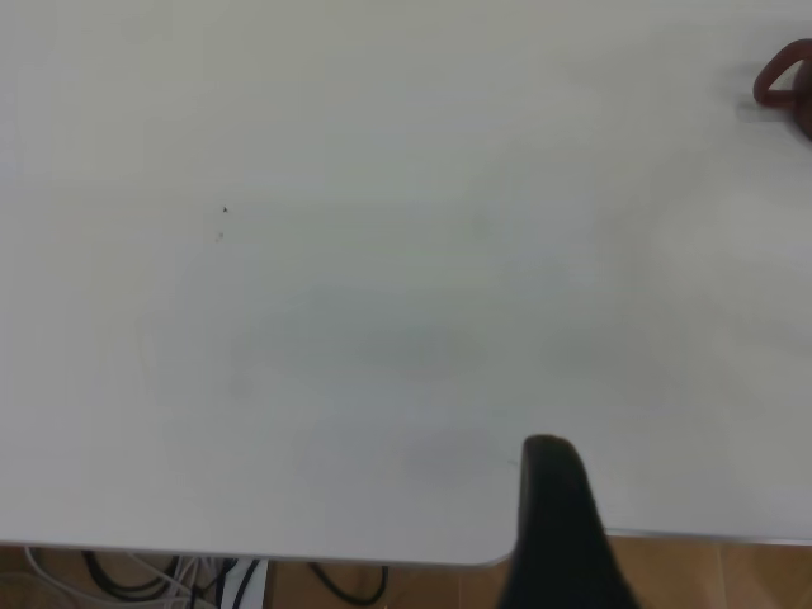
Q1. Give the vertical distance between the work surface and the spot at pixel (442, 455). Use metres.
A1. 0.000 m.

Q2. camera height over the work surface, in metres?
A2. 0.463 m.

